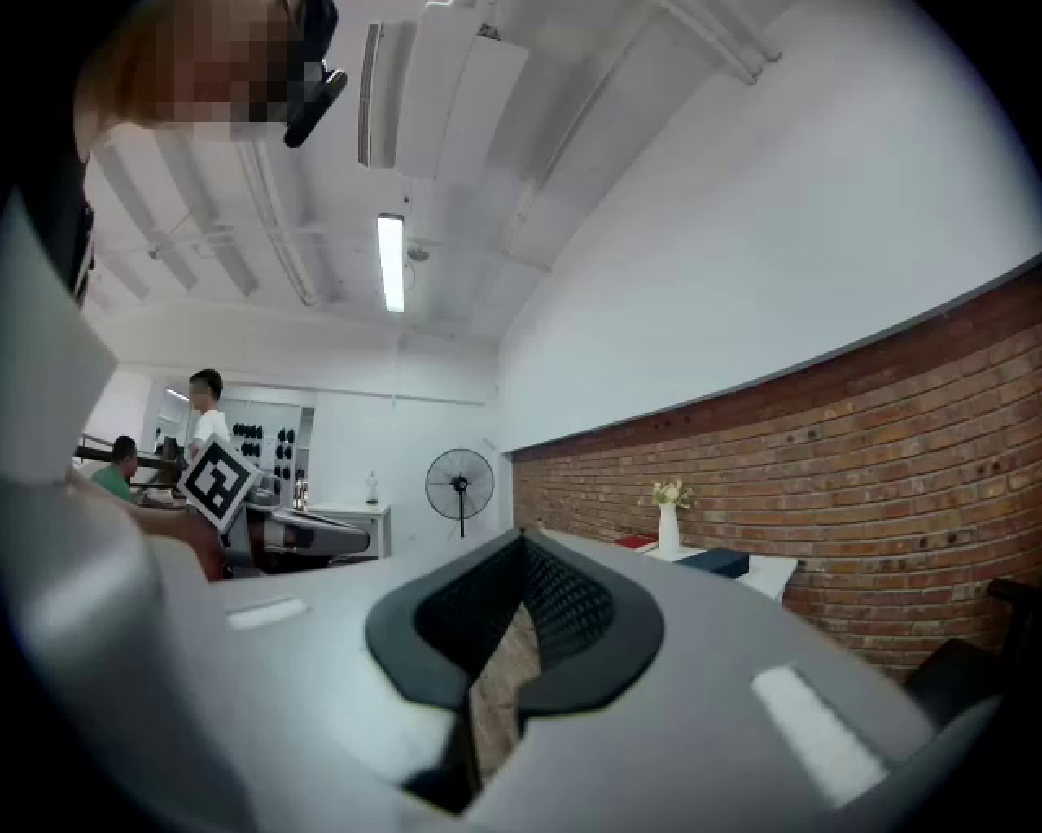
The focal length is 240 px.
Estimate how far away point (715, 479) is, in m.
0.905
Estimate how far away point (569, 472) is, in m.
2.013
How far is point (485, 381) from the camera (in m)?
3.566
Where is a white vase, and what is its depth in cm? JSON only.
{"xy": [668, 510], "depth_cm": 98.7}
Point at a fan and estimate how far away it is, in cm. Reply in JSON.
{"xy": [461, 482], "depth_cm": 266.7}
